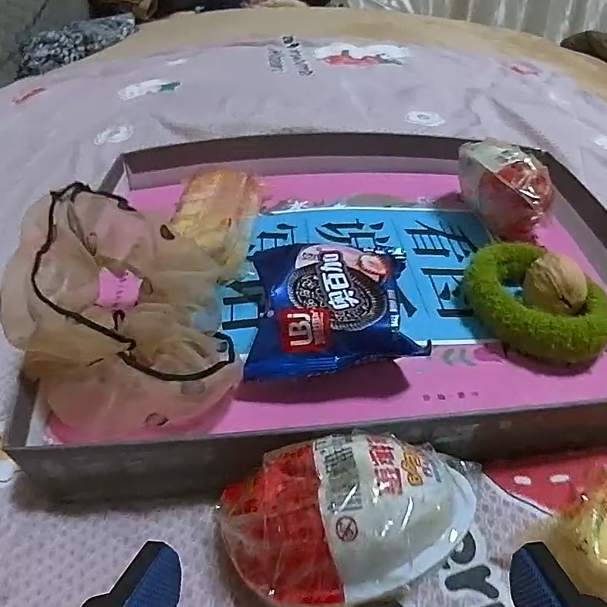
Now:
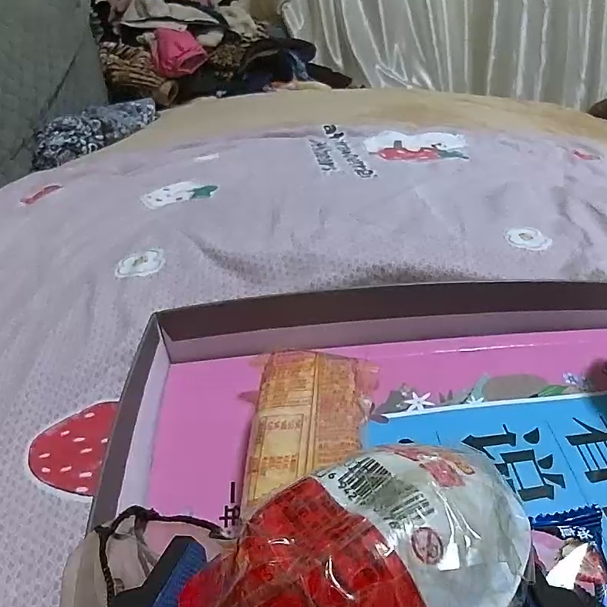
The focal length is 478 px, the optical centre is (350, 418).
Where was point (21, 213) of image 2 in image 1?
[12, 110]
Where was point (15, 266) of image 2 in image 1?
[12, 145]
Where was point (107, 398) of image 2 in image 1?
hidden
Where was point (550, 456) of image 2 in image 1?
[387, 237]
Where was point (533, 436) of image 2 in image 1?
[377, 225]
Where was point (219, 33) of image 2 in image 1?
out of view
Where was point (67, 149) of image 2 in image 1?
[50, 59]
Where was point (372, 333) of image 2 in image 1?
[274, 167]
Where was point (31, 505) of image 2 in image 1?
hidden
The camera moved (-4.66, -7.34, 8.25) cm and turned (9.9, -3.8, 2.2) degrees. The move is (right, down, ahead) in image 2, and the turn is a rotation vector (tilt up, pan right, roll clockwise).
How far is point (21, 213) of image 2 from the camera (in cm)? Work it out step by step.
Match in image 1: (12, 110)
Lens distortion: too large to triangulate
Depth by eye ≈ 40.9 cm
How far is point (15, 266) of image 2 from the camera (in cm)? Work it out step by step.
Match in image 1: (12, 145)
Lens distortion: too large to triangulate
Depth by eye ≈ 31.1 cm
